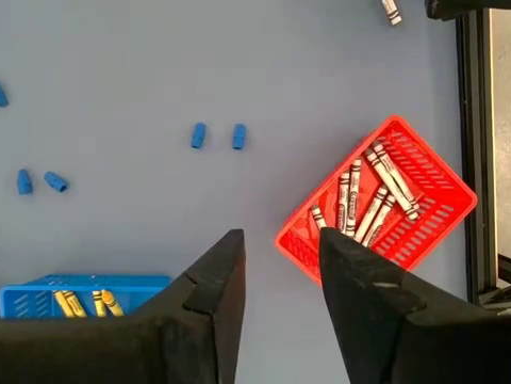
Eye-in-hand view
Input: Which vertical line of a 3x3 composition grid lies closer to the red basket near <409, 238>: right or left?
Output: right
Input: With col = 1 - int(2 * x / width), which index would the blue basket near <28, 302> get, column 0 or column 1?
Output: column 1
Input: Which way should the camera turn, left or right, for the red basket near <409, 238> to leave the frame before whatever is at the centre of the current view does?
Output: left
